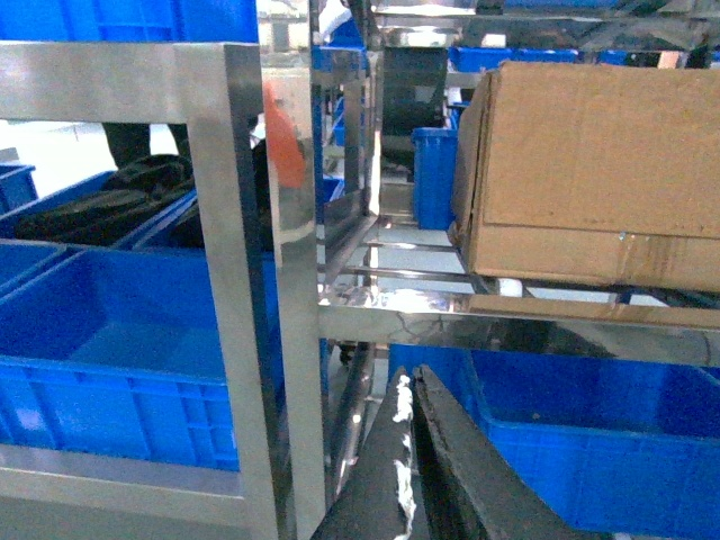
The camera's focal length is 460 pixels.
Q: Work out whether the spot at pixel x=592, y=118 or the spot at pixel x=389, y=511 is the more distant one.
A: the spot at pixel x=592, y=118
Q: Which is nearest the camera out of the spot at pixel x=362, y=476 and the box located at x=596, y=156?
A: the spot at pixel x=362, y=476
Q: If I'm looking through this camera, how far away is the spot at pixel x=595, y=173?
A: 42.1cm
